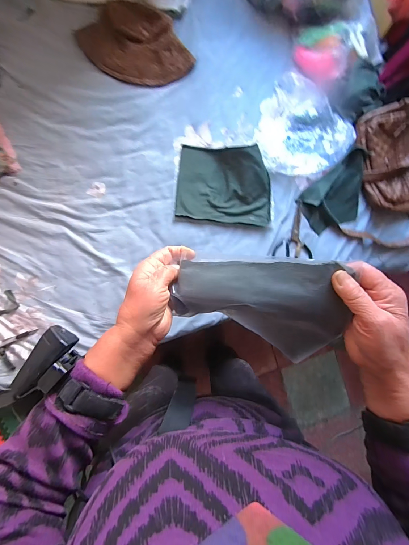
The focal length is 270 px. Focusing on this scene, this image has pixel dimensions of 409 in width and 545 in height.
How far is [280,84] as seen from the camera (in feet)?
2.71

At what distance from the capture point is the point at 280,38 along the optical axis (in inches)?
32.96

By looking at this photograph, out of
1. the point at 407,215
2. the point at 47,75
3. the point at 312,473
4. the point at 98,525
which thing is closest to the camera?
the point at 98,525

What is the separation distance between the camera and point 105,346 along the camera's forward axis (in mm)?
285

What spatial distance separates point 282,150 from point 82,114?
56.9 centimetres

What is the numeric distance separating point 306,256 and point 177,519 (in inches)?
28.54

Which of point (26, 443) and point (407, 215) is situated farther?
point (407, 215)

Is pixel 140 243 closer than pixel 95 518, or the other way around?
pixel 95 518

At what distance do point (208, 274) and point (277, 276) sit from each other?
0.08 m

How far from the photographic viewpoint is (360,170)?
767mm

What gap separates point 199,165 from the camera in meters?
0.77

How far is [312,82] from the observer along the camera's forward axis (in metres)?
0.80

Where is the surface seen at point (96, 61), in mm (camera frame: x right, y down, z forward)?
(-298, -581, 734)

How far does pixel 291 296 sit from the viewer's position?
0.963 feet

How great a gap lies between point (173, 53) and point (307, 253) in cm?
69.0

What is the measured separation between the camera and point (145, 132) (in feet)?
2.48

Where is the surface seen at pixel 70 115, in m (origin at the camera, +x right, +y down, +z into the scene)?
(-0.369, -0.432, 0.735)

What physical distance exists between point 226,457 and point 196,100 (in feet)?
2.85

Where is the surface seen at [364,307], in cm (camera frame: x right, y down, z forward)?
(15.4, 3.3, 25.6)

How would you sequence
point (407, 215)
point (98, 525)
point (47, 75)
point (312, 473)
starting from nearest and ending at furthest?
point (98, 525), point (312, 473), point (47, 75), point (407, 215)

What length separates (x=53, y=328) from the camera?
0.28m

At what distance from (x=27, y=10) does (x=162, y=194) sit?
0.62m

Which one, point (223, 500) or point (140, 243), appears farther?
point (140, 243)
